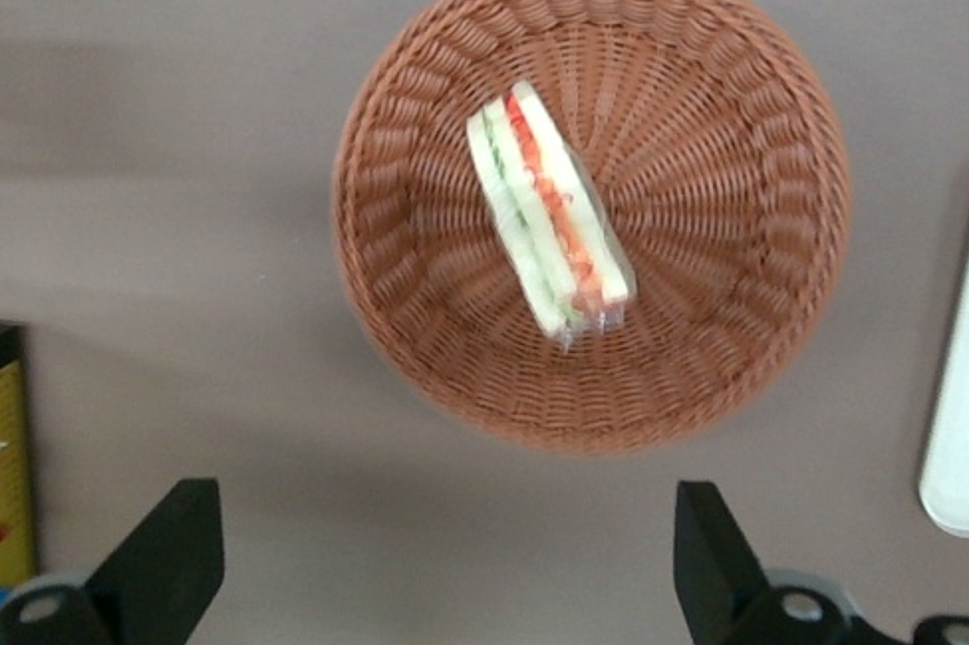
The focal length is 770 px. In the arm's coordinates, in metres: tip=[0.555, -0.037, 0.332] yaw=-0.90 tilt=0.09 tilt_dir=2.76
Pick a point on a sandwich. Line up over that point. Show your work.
Sandwich: pixel (551, 215)
Spot straight below the gripper: (519, 252)
Gap right in the picture ≈ 0.016 m
Gap up in the picture ≈ 0.017 m
Picture right, in the arm's axes = (cos(yaw), sin(yaw)) = (cos(-0.90), sin(-0.90)) = (0.622, -0.783)
Picture up, in the arm's axes = (-sin(yaw), cos(yaw)) = (0.783, 0.622)
Move = gap right × picture right + gap up × picture up = 0.016 × (0.622, -0.783) + 0.017 × (0.783, 0.622) = (0.023, -0.002) m
Target = tip + move = (0.555, -0.037) + (0.023, -0.002) = (0.578, -0.039) m
Length of the move = √(0.023² + (-0.002)²) = 0.023 m
Lined up already (within 0.02 m)? 0.023 ≥ 0.02, so no
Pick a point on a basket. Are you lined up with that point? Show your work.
Basket: pixel (743, 155)
Spot straight below the gripper: (519, 252)
Gap right in the picture ≈ 0.131 m
Gap up in the picture ≈ 0.039 m
Picture right, in the arm's axes = (cos(yaw), sin(yaw)) = (cos(-0.90), sin(-0.90)) = (0.622, -0.783)
Picture up, in the arm's axes = (-sin(yaw), cos(yaw)) = (0.783, 0.622)
Move = gap right × picture right + gap up × picture up = 0.131 × (0.622, -0.783) + 0.039 × (0.783, 0.622) = (0.112, -0.078) m
Target = tip + move = (0.555, -0.037) + (0.112, -0.078) = (0.667, -0.115) m
Length of the move = √(0.112² + (-0.078)²) = 0.136 m
Lined up (within 0.02 m)? 0.136 ≥ 0.02, so no
